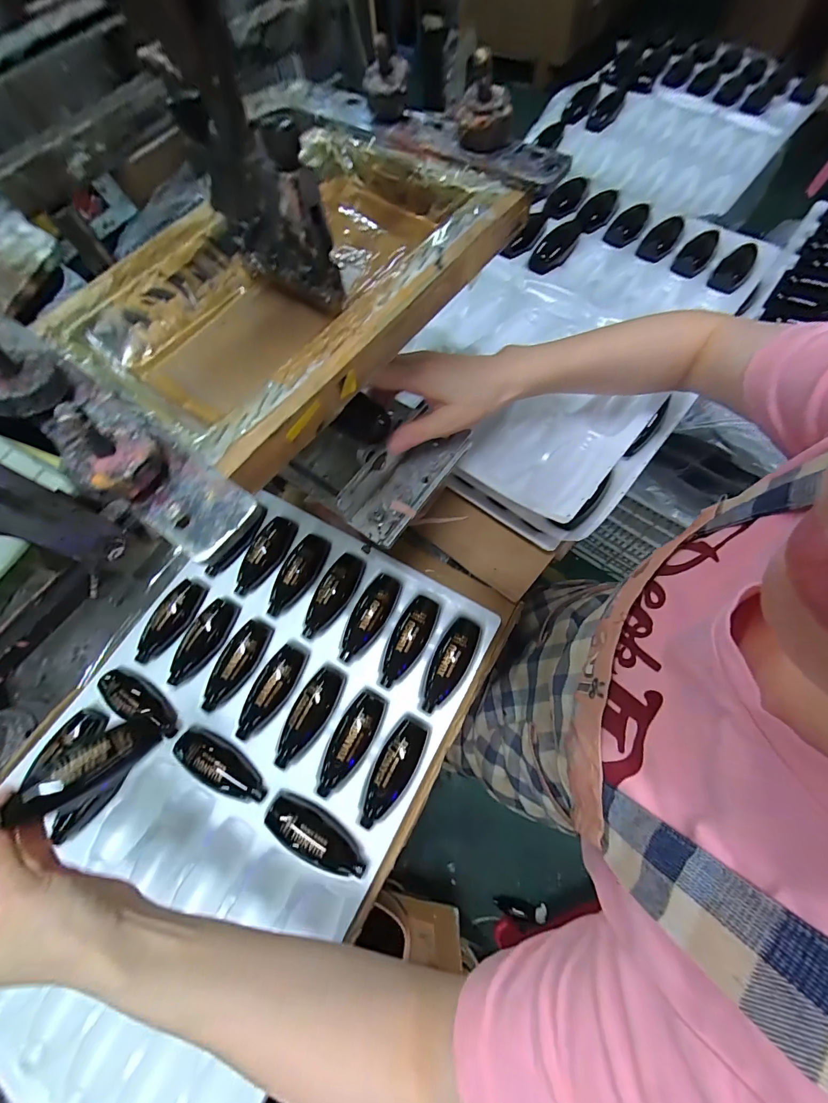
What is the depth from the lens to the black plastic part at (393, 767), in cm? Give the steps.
Edges: (418, 722), (363, 827)
True span across the line of sight: about 11.7 cm
Apparent span = sqrt((418 - 363)^2 + (827 - 722)^2) = 119 px
Focal length: about 380 px
Depth = focal length * true span / apparent span = 380 * 11.7 / 119 = 37.4 cm
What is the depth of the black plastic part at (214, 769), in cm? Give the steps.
Edges: (180, 736), (263, 798)
True span across the line of sight: about 10.3 cm
Apparent span = sqrt((263 - 180)^2 + (798 - 736)^2) = 104 px
Depth = focal length * true span / apparent span = 380 * 10.3 / 104 = 37.6 cm
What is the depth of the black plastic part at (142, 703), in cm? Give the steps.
Edges: (102, 676), (177, 732)
True span across the line of sight: about 9.9 cm
Apparent span = sqrt((177 - 102)^2 + (732 - 676)^2) = 94 px
Depth = focal length * true span / apparent span = 380 * 9.9 / 94 = 40.0 cm
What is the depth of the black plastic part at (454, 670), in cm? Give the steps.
Edges: (471, 620), (425, 712)
True span across the line of sight: about 10.8 cm
Apparent span = sqrt((471 - 425)^2 + (712 - 620)^2) = 103 px
Depth = focal length * true span / apparent span = 380 * 10.8 / 103 = 39.8 cm
